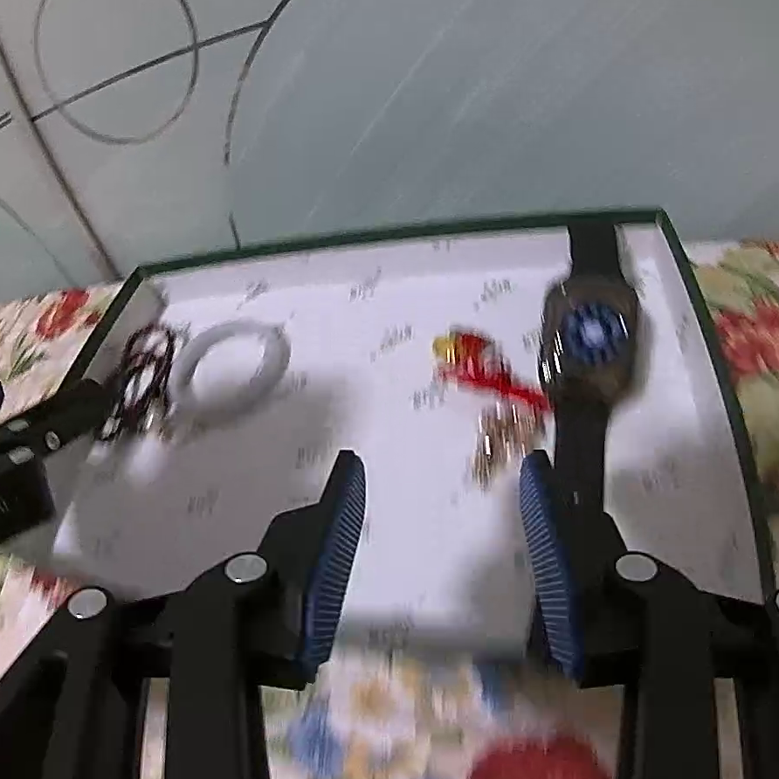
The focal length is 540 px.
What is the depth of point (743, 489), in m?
0.159
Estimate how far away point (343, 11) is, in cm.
25.9
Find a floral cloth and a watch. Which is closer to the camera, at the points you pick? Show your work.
Floral cloth: at (495, 765), depth ≈ 13.3 cm
Watch: at (587, 359), depth ≈ 20.5 cm
Depths: 13.3 < 20.5
Closer: floral cloth
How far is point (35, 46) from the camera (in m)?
0.265
